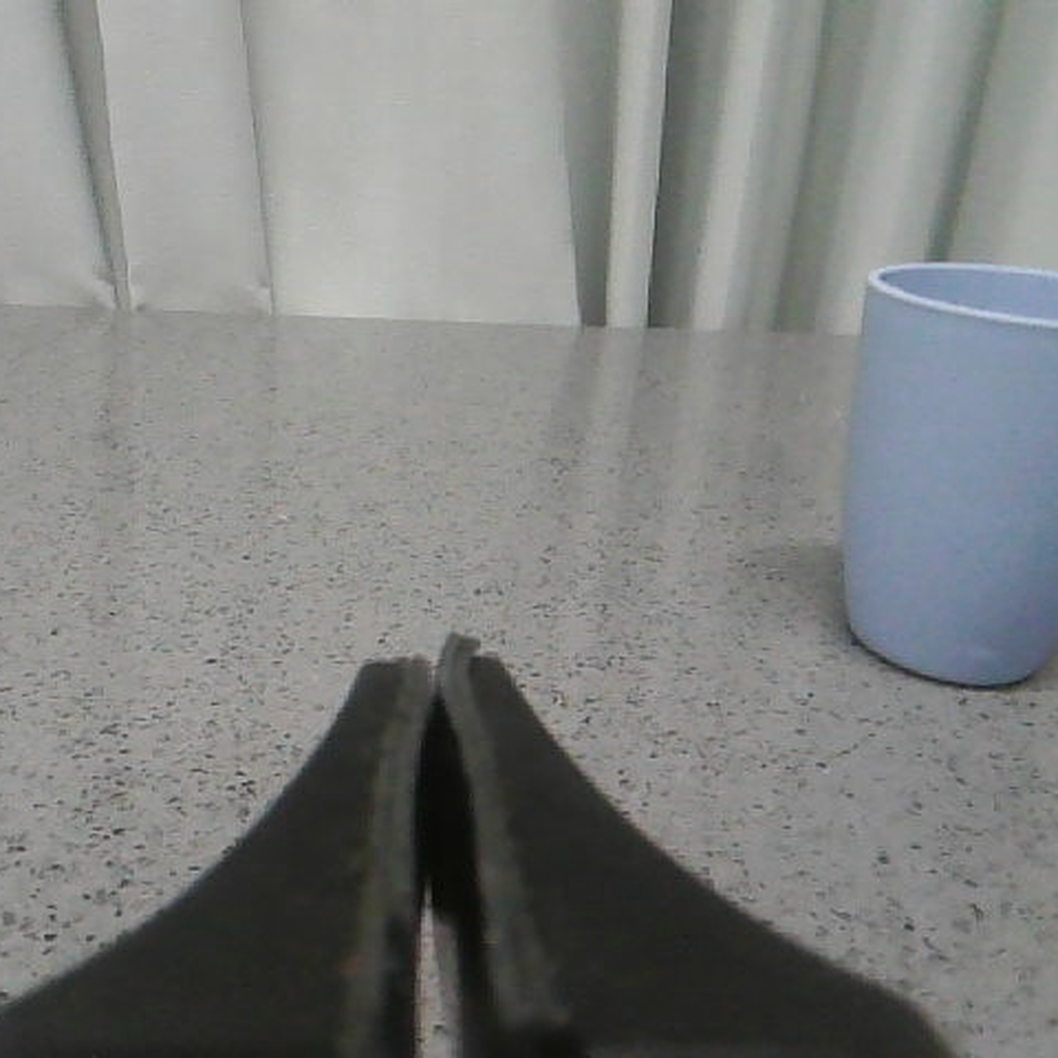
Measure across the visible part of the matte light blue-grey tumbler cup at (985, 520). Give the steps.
Physical span ~ 12.1 cm
Edges: (974, 684), (1004, 267)
Apparent span = sqrt((1004 - 974)**2 + (684 - 267)**2) = 418 px
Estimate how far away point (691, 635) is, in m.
0.32
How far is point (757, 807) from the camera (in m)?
0.25
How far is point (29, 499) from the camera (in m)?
0.40
